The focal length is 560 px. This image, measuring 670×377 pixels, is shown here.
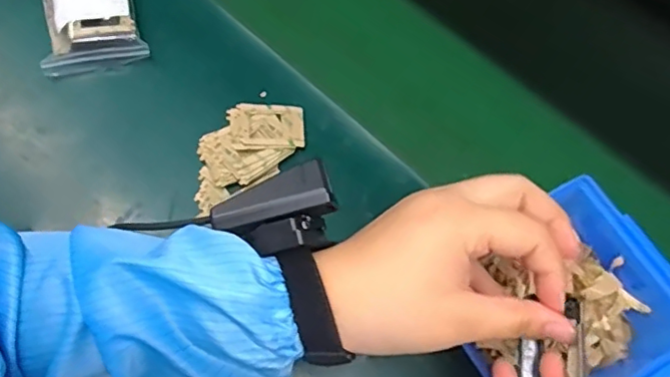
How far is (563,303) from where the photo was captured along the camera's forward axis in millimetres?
307

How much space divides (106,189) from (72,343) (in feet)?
0.522

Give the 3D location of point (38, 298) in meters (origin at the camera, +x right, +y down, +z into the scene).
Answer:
(-0.167, 0.062, 0.294)

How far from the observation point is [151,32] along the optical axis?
17.78 inches

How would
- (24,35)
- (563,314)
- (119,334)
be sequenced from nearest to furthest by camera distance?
(119,334) < (563,314) < (24,35)

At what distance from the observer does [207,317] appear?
28.9 centimetres

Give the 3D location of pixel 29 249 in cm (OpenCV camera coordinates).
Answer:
(-18.1, 3.6, 30.8)

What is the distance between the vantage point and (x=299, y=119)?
0.461m

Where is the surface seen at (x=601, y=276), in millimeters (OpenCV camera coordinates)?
(171, 57, 417)

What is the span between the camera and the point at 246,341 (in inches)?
11.52

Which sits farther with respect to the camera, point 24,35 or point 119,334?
point 24,35

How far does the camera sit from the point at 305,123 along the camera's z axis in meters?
0.461

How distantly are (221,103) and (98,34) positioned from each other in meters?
0.118

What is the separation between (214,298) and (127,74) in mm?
257

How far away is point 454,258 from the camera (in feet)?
0.943

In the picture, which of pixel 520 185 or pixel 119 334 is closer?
pixel 119 334

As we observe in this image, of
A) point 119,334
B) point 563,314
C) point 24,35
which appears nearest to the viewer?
point 119,334

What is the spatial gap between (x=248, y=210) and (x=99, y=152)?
19.7cm

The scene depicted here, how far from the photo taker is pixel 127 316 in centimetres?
28.1

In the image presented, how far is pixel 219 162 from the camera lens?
433 millimetres

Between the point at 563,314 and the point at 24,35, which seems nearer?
the point at 563,314

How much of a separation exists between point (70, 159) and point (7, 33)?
140mm

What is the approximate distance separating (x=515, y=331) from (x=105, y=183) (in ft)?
0.994
